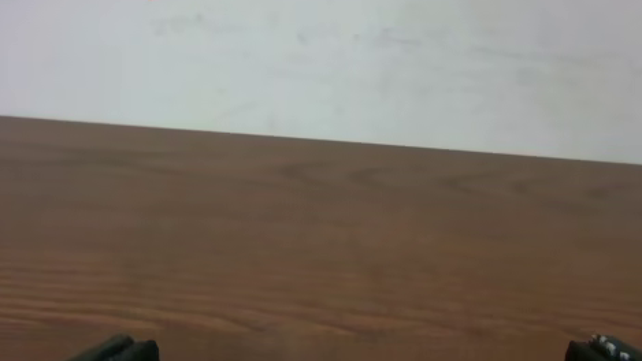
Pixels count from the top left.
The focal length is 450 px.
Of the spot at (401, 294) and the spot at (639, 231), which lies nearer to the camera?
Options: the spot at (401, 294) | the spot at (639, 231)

the spot at (401, 294)

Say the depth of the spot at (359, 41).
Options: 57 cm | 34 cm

57 cm

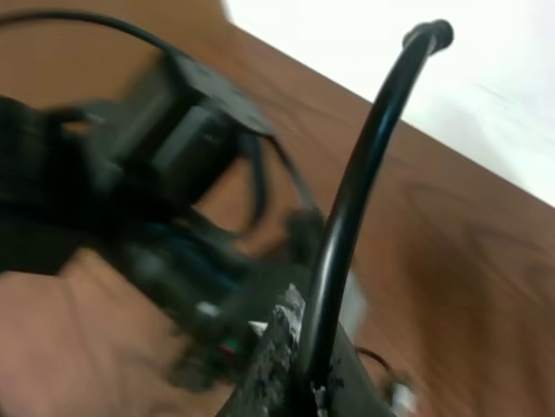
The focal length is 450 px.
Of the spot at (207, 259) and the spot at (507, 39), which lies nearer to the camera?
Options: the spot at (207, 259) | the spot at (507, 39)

the spot at (207, 259)

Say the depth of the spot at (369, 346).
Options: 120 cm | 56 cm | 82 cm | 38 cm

56 cm

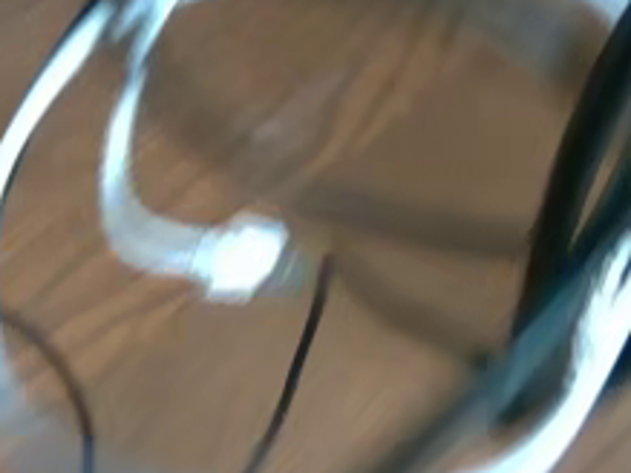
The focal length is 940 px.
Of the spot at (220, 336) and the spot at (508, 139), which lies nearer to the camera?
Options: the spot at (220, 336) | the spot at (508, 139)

the spot at (220, 336)

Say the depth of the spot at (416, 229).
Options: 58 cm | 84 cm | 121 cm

58 cm

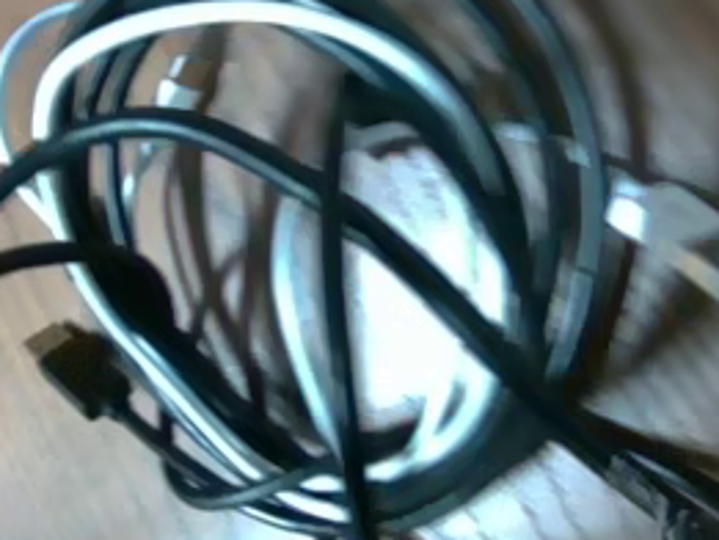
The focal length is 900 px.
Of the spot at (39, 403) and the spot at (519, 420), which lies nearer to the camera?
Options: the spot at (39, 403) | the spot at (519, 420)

the spot at (519, 420)

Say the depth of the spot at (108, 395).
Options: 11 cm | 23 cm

23 cm

